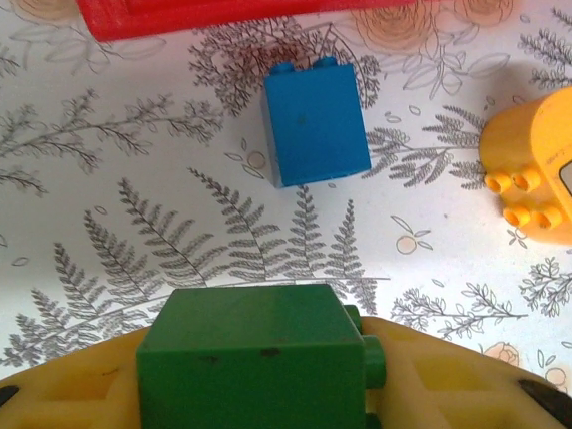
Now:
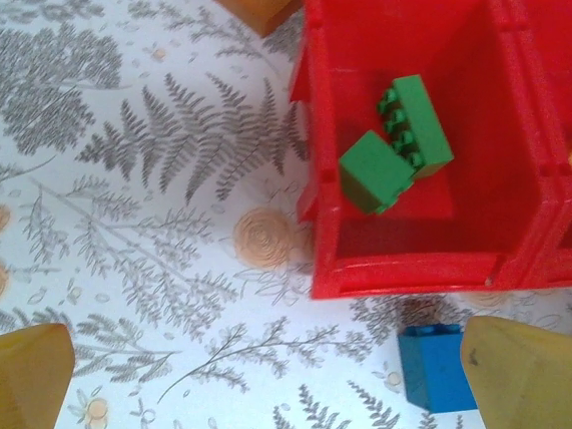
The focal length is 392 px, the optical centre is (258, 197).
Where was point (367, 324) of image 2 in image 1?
[216, 89]
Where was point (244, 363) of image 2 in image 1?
[38, 158]
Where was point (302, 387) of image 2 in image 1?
[122, 182]
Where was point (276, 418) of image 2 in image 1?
[90, 225]
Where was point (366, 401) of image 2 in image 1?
[216, 193]
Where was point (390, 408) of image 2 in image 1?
[250, 200]
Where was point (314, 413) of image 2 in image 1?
[141, 214]
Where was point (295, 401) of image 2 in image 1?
[114, 201]
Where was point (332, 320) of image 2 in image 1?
[162, 88]
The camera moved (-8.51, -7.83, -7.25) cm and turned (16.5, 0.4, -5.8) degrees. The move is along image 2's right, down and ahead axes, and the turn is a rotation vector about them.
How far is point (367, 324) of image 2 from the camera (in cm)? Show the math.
Same point in image 1: (216, 89)
Lens distortion: small
Without the rotation = (216, 89) rotated by (-16.5, -0.4, 5.8) degrees = (220, 201)
Shift in x = 220 - 367 = -147 px
Pixels from centre = 220 - 258 = -38 px
Depth = (focal length * move right - pixels from centre * move ahead) / shift = (392 * (-8.51) - (-38) * (-7.25)) / (-147) = (-3335.92 - 275.5) / (-147) = -3611.42 / (-147) = 24.6 cm
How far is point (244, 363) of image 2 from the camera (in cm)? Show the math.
Same point in image 1: (38, 158)
Lens distortion: small
Without the rotation = (38, 158) rotated by (-16.5, -0.4, 5.8) degrees = (33, 249)
Shift in x = 33 - 244 = -211 px
Pixels from centre = 33 - 258 = -225 px
Depth = (focal length * move right - pixels from centre * move ahead) / shift = (392 * (-8.51) - (-225) * (-7.25)) / (-211) = (-3335.92 - 1631.25) / (-211) = -4967.17 / (-211) = 23.5 cm
